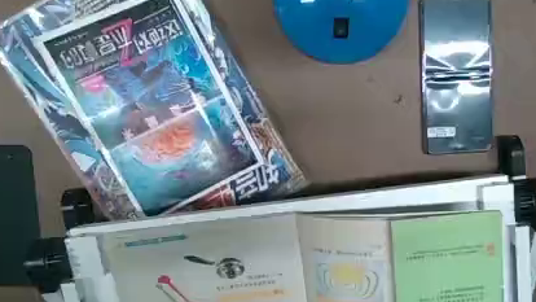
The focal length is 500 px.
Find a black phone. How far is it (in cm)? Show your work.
Location: (453, 69)
Opposite edges: (421, 74), (492, 72)
Span in the image = √((492 - 421)² + (74 - 72)²) = 71 px
Real span ≈ 7.6 cm
Distance from the camera = focal length · real span / span in the image = 500 · 7.6 / 71 = 53.5 cm
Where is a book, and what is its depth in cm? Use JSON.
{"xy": [310, 298], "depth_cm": 44.3}
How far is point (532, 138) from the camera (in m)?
0.556
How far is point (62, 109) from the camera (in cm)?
52.9
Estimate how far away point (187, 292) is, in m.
0.445
